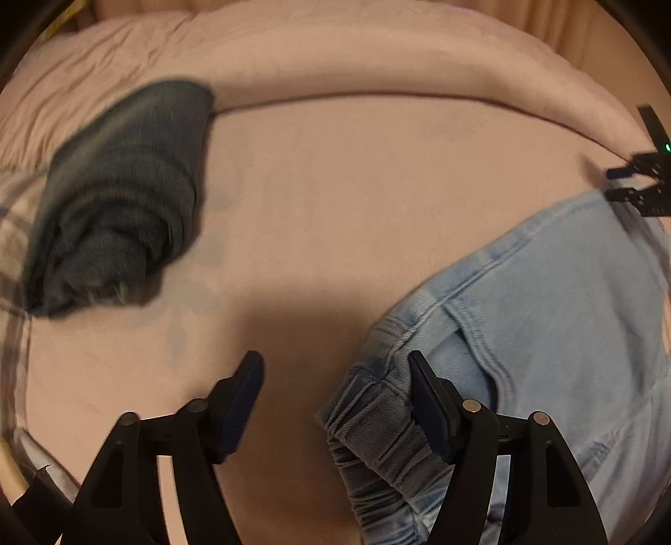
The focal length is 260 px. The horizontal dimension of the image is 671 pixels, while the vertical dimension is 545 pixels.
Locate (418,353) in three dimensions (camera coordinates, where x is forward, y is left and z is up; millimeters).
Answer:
(105, -36, -29)

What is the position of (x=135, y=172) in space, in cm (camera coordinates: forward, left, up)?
(10.0, 11.0, 6.2)

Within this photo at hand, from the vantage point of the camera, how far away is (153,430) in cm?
6.2

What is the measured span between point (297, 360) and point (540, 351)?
0.137m

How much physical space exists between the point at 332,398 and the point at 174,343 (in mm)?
93

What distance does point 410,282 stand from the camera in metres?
0.132

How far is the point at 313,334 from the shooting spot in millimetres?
125

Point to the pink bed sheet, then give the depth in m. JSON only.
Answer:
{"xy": [336, 201], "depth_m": 0.156}

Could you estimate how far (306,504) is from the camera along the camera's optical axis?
0.296 feet

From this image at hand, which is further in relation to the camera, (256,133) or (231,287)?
(256,133)

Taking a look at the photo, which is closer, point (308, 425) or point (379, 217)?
point (308, 425)

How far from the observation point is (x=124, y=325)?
130 millimetres

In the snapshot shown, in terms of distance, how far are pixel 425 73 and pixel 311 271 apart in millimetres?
272

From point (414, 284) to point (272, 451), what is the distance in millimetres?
110

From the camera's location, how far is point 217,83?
0.196 m

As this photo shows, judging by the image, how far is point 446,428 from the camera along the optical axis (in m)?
0.067

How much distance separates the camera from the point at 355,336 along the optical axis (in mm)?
123

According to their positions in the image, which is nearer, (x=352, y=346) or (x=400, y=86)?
(x=352, y=346)

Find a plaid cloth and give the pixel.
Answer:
[13,218]

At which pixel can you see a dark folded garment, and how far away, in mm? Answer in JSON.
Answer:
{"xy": [121, 193], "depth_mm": 100}
